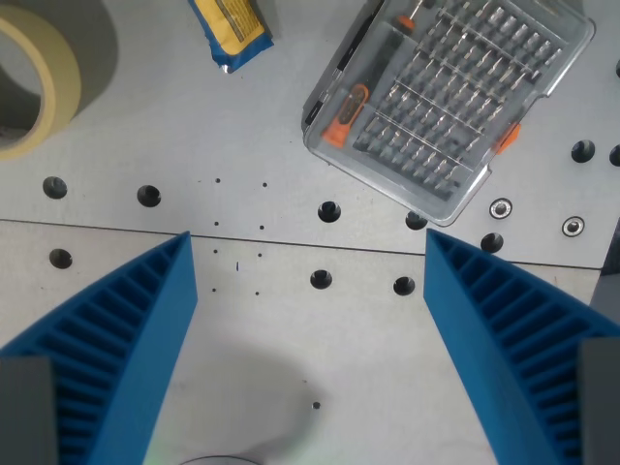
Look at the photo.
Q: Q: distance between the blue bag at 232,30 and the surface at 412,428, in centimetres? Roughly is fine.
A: 38 cm
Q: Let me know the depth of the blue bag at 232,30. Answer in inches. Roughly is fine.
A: 15 in
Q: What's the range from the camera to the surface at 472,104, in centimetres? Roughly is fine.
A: 41 cm
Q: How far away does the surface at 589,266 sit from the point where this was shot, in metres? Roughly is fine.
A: 0.48 m
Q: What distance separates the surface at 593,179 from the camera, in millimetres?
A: 453 mm
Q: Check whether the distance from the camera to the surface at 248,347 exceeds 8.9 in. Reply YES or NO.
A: YES
